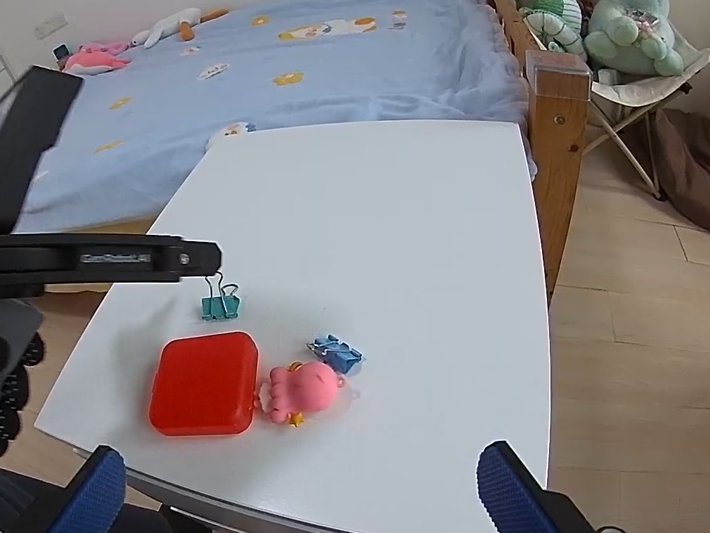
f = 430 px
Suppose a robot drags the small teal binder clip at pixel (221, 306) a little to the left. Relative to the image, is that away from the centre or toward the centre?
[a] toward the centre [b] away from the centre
[b] away from the centre
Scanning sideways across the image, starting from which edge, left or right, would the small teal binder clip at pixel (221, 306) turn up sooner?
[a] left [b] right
[a] left
